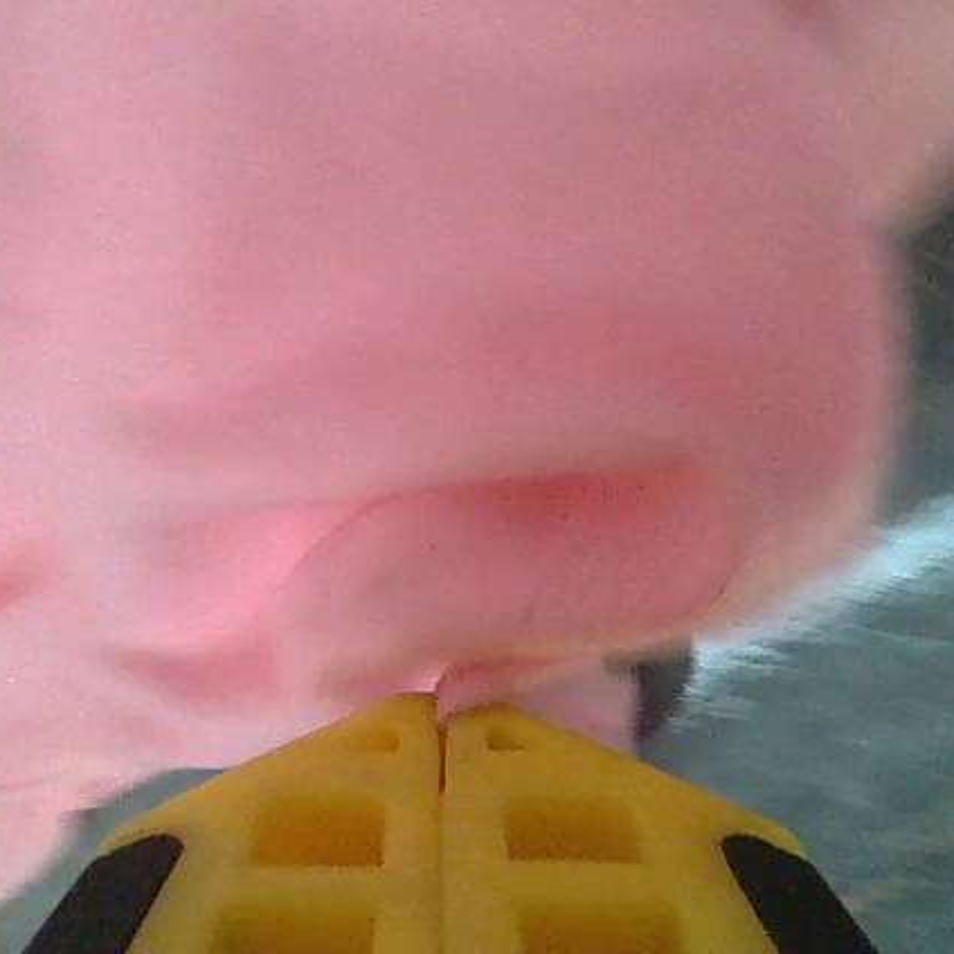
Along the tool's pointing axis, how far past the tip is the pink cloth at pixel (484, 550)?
Something like 3.2 centimetres.
